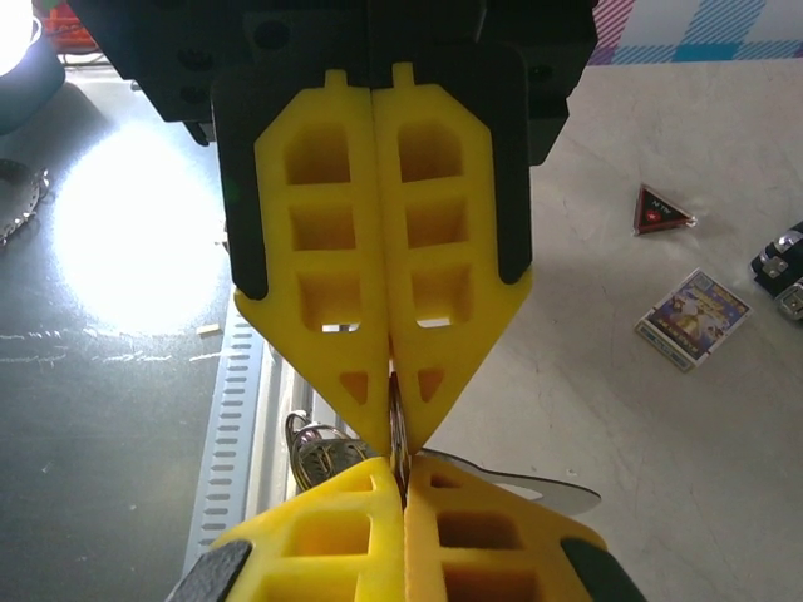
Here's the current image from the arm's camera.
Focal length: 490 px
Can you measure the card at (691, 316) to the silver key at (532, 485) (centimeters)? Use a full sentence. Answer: The direct distance between the card at (691, 316) and the silver key at (532, 485) works out to 21.1 cm.
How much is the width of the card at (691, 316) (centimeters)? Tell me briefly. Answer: The card at (691, 316) measures 5.9 cm across.
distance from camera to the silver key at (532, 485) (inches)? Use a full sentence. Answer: In camera coordinates, the silver key at (532, 485) has a depth of 15.4 in.
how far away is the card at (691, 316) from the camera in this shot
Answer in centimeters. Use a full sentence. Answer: Measured from the camera, the card at (691, 316) is 43.8 cm away.
